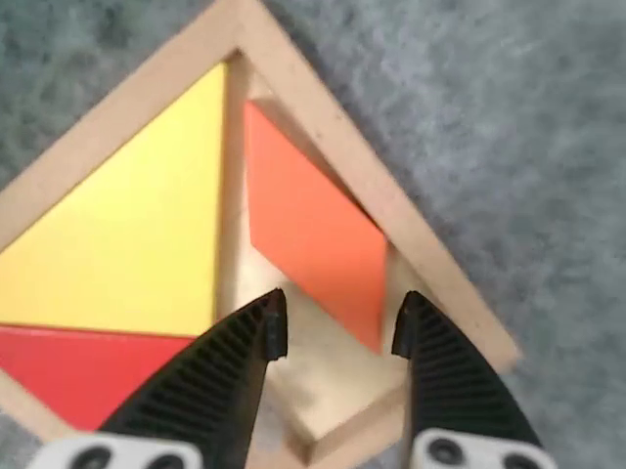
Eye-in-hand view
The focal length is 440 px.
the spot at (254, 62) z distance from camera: 98 mm.
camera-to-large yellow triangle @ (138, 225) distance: 107 mm.
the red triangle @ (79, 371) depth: 118 mm.
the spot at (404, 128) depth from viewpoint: 114 mm.
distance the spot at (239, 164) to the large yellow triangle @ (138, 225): 28 mm.
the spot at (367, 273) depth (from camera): 117 mm.
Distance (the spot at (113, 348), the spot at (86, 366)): 10 mm.
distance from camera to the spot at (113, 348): 116 mm.
